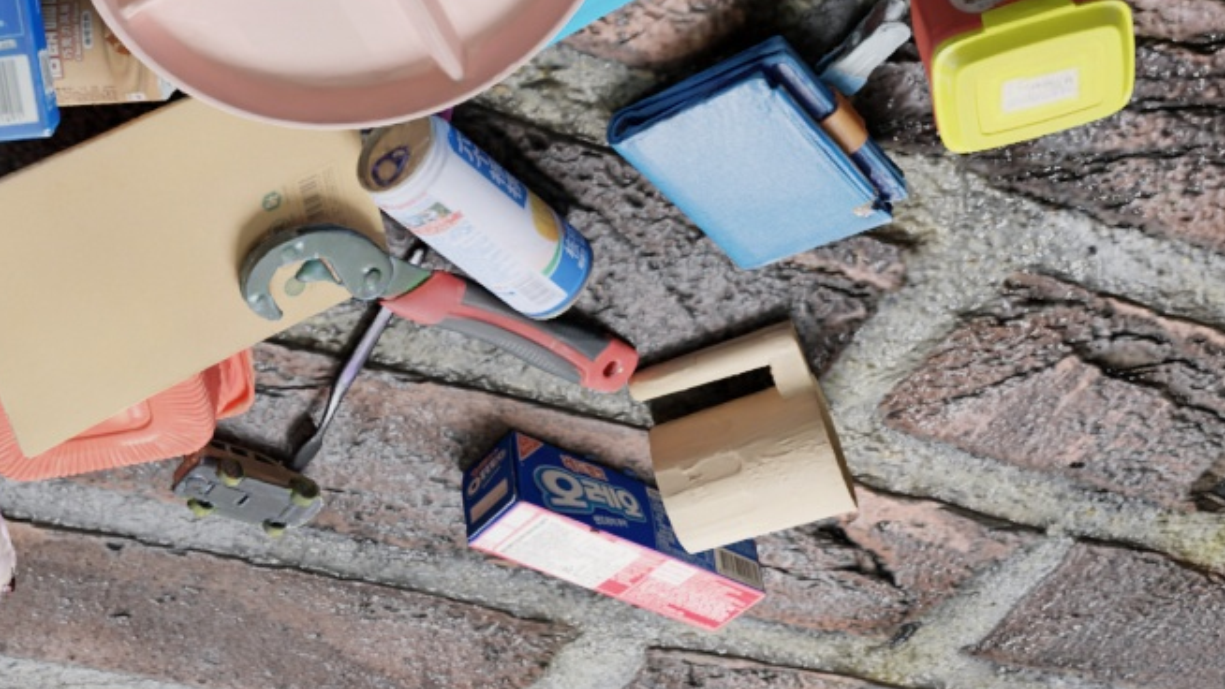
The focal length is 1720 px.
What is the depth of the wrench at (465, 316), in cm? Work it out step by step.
Edges: (244, 263), (636, 351)
Actual span across the line of sight ≈ 21.4 cm
Span in the image = sqrt((636 - 244)^2 + (351 - 263)^2) = 402 px
Depth = focal length * actual span / span in the image = 1720 * 21.4 / 402 = 91.6 cm
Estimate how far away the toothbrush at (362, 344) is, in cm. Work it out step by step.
Edges: (421, 243), (297, 470)
Actual span across the line of sight ≈ 14.7 cm
Span in the image = sqrt((421 - 297)^2 + (470 - 243)^2) = 259 px
Depth = focal length * actual span / span in the image = 1720 * 14.7 / 259 = 97.6 cm
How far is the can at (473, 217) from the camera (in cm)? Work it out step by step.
Edges: (372, 131), (575, 300)
Actual span across the line of sight ≈ 13.3 cm
Span in the image = sqrt((575 - 372)^2 + (300 - 131)^2) = 264 px
Depth = focal length * actual span / span in the image = 1720 * 13.3 / 264 = 86.7 cm
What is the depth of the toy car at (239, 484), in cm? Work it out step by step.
Edges: (175, 469), (321, 509)
Actual span across the line of sight ≈ 9.0 cm
Span in the image = sqrt((321 - 175)^2 + (509 - 469)^2) = 151 px
Depth = focal length * actual span / span in the image = 1720 * 9.0 / 151 = 102.5 cm
